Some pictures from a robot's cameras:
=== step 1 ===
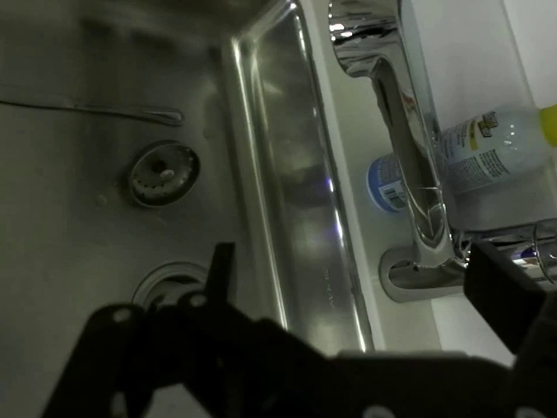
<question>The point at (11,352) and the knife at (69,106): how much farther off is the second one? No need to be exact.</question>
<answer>9 cm.</answer>
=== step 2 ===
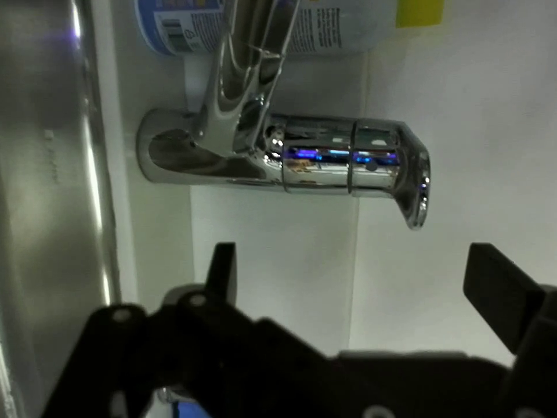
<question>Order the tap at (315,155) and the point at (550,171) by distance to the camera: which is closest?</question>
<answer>The tap at (315,155).</answer>
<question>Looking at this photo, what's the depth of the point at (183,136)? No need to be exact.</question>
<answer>31 cm.</answer>
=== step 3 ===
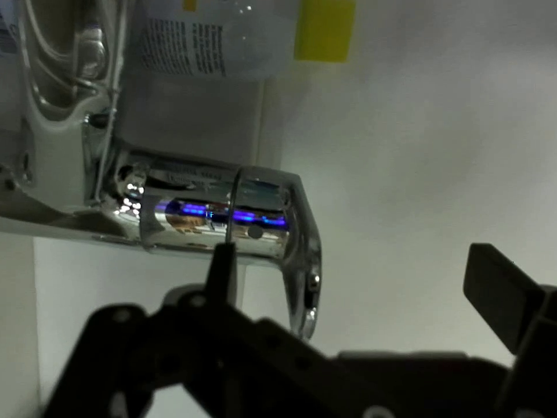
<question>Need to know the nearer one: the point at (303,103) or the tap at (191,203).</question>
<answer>The tap at (191,203).</answer>
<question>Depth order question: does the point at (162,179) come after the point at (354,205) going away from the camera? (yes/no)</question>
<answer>No.</answer>
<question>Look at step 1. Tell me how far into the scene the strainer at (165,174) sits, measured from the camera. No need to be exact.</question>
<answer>51 cm.</answer>
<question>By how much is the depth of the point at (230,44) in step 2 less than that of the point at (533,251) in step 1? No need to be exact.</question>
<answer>14 cm.</answer>
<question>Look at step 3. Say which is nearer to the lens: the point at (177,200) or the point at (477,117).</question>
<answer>The point at (177,200).</answer>
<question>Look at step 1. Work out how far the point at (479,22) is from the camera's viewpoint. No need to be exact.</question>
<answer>47 cm.</answer>
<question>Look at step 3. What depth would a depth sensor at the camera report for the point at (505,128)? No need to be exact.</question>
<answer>29 cm.</answer>
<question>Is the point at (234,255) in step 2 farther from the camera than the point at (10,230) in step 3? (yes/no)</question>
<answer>No.</answer>
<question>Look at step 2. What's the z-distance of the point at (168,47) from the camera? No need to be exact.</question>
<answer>31 cm.</answer>
